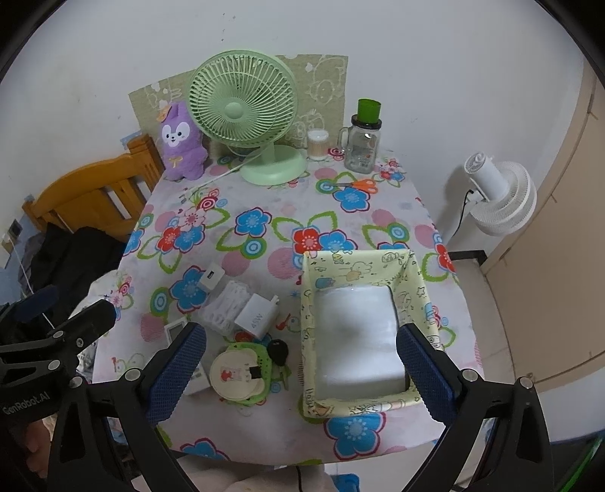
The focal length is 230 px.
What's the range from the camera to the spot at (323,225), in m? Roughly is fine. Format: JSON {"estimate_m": 0.45}
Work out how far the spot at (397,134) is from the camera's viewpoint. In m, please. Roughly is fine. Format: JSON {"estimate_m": 0.60}
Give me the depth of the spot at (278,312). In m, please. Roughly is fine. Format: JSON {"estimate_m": 0.34}
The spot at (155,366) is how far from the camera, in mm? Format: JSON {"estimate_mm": 70}
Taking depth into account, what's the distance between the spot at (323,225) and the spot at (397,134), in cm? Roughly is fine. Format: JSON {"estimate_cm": 43}
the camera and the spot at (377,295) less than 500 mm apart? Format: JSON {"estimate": true}
